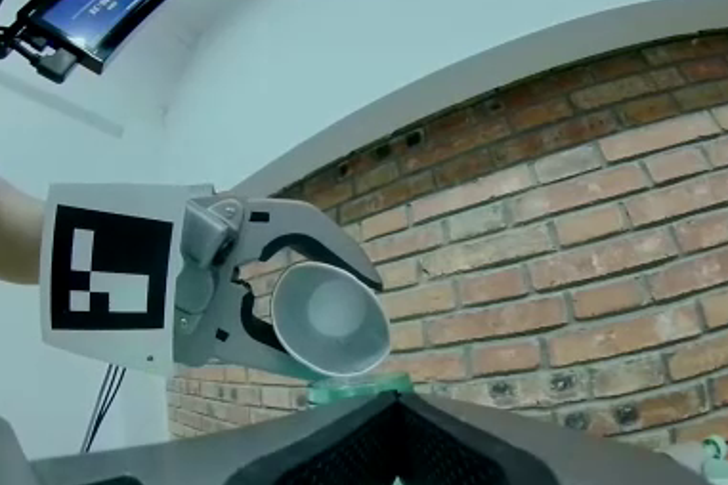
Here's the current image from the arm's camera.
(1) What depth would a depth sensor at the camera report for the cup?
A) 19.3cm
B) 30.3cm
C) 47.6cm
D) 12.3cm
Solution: A
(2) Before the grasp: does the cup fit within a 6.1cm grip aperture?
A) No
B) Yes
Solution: A
